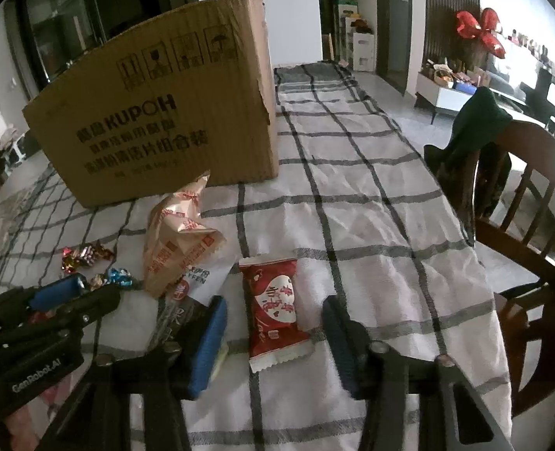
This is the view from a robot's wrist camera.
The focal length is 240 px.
Determine whether the spot at (279,85) is positioned at a distance of less than 35 inches from the camera.
[A] No
[B] Yes
=> B
please estimate depth for the spot at (348,117)
[A] 10.6 inches
[B] 5.6 inches
[C] 3.0 inches
[D] 19.9 inches
=> A
Need the camera-distance difference: the spot at (309,109) minus the spot at (100,147).
[A] 0.6 inches
[B] 5.4 inches
[C] 2.6 inches
[D] 1.3 inches
=> B
Of the spot at (393,267) and the spot at (179,145), which is a longer way from the camera?
[A] the spot at (179,145)
[B] the spot at (393,267)
=> A
What's the depth of the spot at (316,76) in this frame?
[A] 15.5 inches
[B] 28.3 inches
=> A
